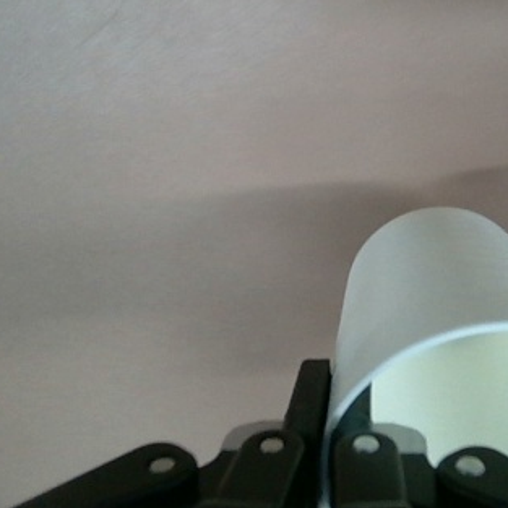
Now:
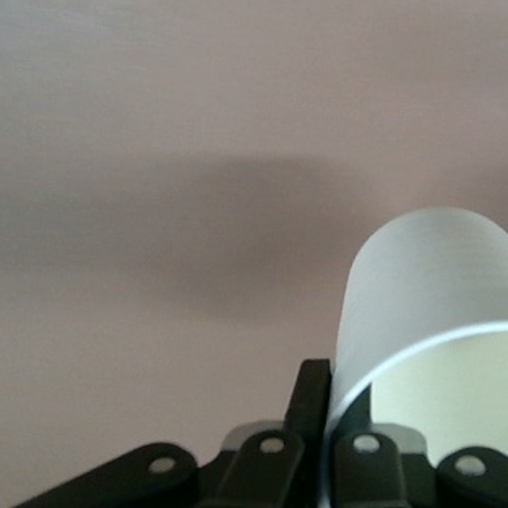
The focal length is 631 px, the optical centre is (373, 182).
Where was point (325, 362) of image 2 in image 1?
on the gripper
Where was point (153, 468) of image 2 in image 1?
on the gripper
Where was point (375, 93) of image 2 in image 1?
out of view
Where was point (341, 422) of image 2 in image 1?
on the gripper
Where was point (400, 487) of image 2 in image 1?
on the gripper
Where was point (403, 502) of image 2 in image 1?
on the gripper
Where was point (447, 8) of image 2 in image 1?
out of view
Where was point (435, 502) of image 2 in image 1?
on the gripper
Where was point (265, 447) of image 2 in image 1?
on the gripper
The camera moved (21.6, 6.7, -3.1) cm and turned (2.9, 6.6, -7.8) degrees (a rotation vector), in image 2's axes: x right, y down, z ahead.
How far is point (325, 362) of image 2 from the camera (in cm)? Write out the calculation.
Match in image 1: it moves with the camera, so can't triangulate
Depth by eye: about 16.2 cm
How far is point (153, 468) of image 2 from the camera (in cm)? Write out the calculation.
Match in image 1: it moves with the camera, so can't triangulate
Depth by eye: about 11.0 cm
